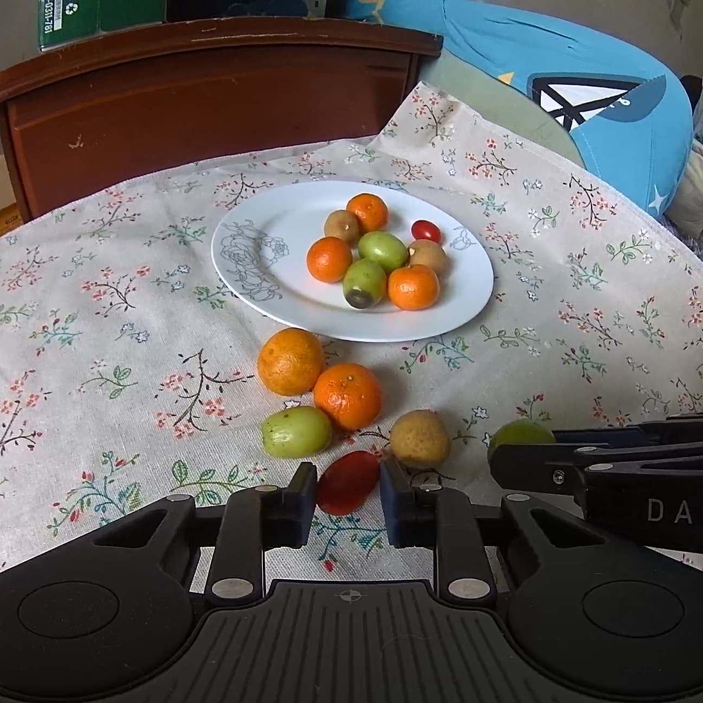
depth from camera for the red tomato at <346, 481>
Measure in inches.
It's about 6.2 inches away.
